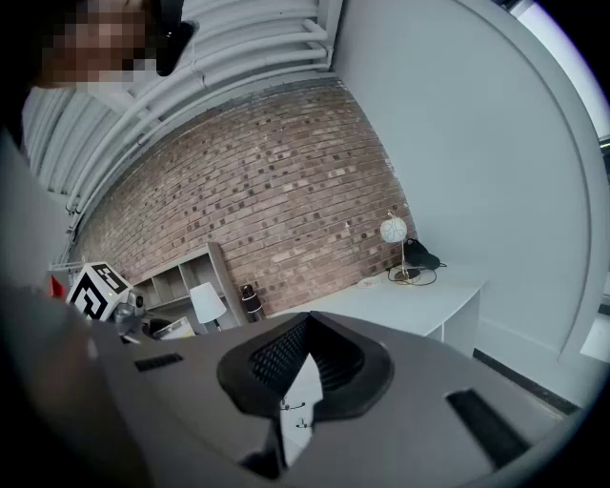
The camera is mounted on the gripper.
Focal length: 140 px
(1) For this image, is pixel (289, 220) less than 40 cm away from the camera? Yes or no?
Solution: No.
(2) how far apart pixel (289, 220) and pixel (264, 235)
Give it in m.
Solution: Somewhere around 0.187 m.
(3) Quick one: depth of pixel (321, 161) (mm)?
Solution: It's about 928 mm away.
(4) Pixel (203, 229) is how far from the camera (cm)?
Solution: About 87.2 cm.
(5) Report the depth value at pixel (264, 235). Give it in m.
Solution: About 0.903 m from the camera.
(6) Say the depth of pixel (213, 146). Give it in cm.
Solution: 86.9 cm from the camera.
